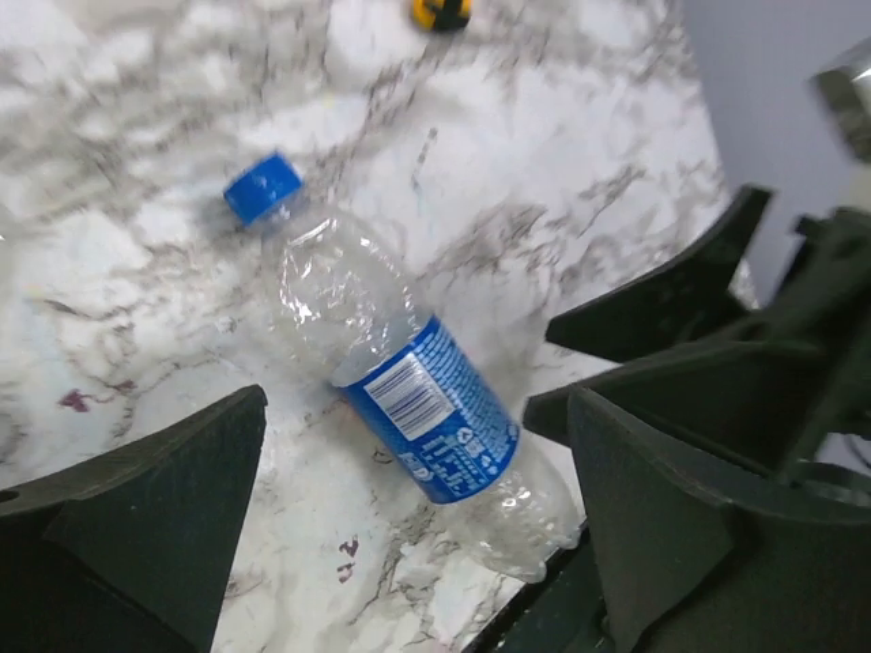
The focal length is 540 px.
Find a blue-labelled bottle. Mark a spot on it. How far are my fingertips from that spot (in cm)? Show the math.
Where the fingertips would meet: at (415, 400), depth: about 14.9 cm
Blue-labelled bottle: at (355, 316), depth: about 22.2 cm
Ahead = object depth - fingertip depth = 22.2 - 14.9 = 7.3 cm
Right of the fingertips: about -2.8 cm
Down from the fingertips: about -2.6 cm
Distance = sqrt(ahead^2 + right^2 + down^2) = sqrt(7.3^2 + (-2.8)^2 + (-2.6)^2) = 8.2 cm
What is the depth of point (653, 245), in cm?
45.4
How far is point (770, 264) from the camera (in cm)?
58.5
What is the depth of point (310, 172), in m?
0.262
